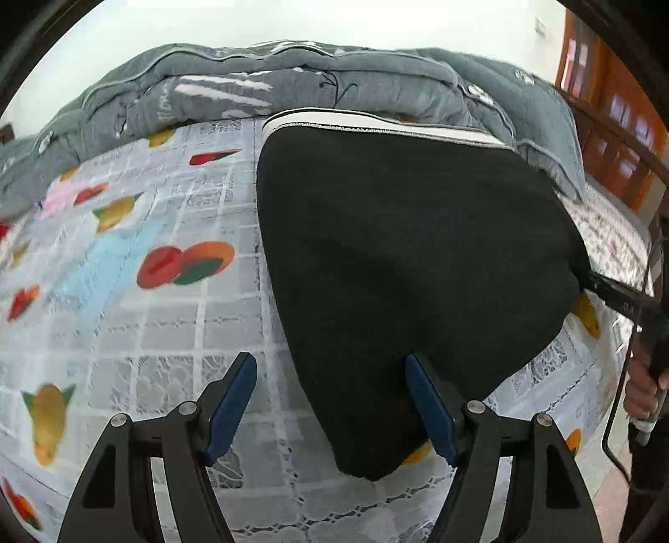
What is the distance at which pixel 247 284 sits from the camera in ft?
0.552

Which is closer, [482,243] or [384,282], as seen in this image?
[384,282]

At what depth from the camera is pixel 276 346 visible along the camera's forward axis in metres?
0.142

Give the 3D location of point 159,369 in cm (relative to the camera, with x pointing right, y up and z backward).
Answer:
(-10.2, -4.7, -12.3)

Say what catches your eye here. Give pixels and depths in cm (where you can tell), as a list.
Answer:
- puffy gray blanket (292, 92): 34.4 cm
- wooden headboard (611, 138)

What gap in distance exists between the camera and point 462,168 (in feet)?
0.640

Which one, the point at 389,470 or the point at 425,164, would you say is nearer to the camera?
the point at 389,470

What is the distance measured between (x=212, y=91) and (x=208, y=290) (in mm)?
383

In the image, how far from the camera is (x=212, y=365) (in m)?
0.130

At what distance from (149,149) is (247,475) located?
0.496m

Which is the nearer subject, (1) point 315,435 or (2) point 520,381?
(1) point 315,435

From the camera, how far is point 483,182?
0.190 metres

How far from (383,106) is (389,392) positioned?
50.5 cm

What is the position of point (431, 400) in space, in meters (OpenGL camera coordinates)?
(0.037, -0.040, -0.082)

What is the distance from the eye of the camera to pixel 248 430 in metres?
0.112

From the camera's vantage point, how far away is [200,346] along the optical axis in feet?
0.447

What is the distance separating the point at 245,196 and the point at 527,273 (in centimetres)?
26.2

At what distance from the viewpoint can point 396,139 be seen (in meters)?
0.206
